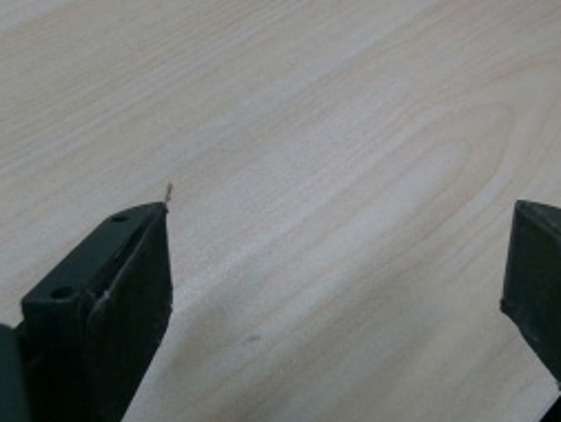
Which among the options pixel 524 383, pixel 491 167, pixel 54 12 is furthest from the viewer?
pixel 54 12

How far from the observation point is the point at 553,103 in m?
0.155

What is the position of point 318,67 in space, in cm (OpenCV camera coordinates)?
(1.3, -4.7, 15.7)

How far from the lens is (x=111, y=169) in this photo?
0.454 ft

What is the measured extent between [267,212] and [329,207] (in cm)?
1.7

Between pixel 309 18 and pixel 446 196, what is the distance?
0.079 m

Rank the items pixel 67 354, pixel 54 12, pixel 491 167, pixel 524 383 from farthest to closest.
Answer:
pixel 54 12
pixel 491 167
pixel 524 383
pixel 67 354

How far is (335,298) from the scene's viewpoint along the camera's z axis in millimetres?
124

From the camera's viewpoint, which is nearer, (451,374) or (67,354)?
(67,354)

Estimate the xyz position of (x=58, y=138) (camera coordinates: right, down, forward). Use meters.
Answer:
(-0.064, -0.021, 0.142)

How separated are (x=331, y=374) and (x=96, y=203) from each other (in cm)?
7.7

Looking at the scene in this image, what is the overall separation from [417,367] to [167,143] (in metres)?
0.092

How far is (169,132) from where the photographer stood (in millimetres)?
144

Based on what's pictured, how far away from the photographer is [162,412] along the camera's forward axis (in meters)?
0.112

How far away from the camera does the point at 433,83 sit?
0.513ft

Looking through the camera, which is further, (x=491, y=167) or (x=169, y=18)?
(x=169, y=18)

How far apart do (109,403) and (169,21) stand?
132 millimetres

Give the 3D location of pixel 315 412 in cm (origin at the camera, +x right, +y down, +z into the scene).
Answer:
(0.8, 4.6, 11.2)

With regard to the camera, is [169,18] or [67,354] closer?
[67,354]

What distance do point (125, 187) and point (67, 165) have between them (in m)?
0.019

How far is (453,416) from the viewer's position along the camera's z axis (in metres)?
0.112

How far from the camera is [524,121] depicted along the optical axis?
151mm

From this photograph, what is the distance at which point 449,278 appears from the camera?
127mm
